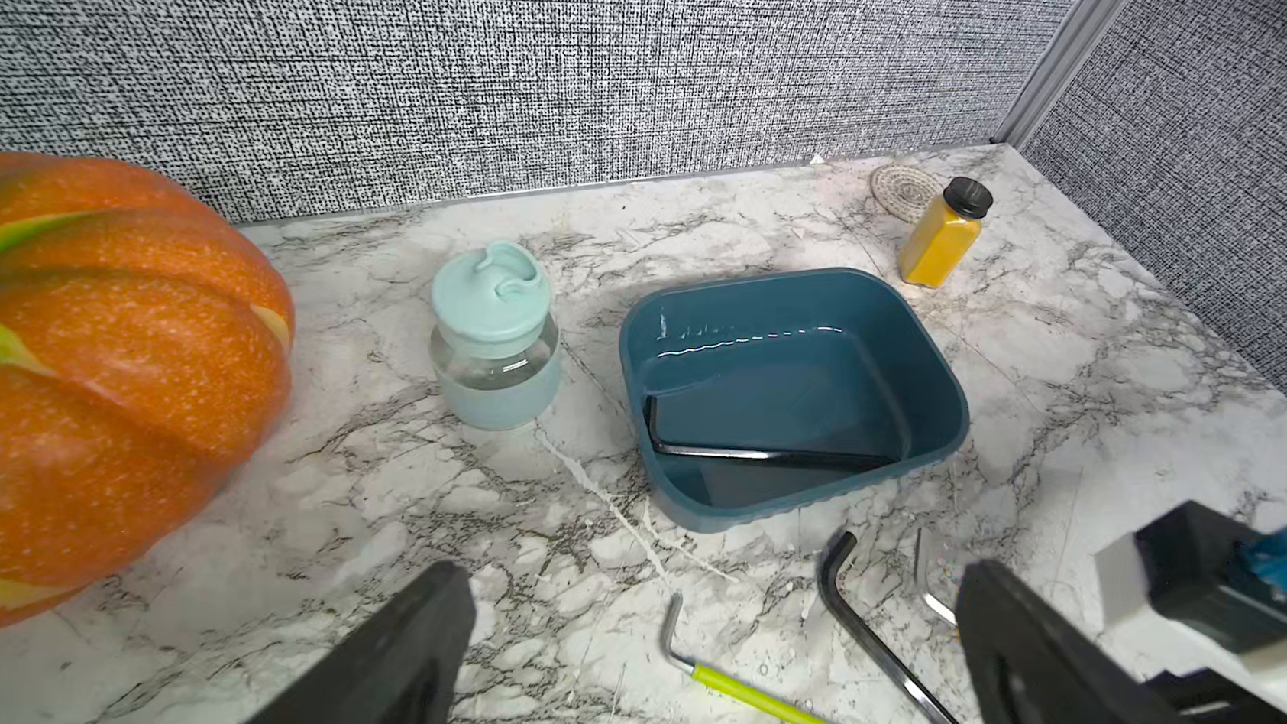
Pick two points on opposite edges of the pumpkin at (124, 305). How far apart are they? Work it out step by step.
Real size ≈ 19.0 cm
Edge pixels: (124, 163), (124, 565)
Apparent size = 565 - 163 = 402 px
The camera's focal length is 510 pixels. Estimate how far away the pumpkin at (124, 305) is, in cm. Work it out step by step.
Distance from the camera = focal length · real size / apparent size = 510 · 19.0 / 402 = 24.1 cm
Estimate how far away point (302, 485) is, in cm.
30.7
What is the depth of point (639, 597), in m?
0.31
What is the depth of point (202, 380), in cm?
24.0
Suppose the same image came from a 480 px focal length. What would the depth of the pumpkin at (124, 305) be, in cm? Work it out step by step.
Distance from the camera = focal length · real size / apparent size = 480 · 19.0 / 402 = 22.7 cm
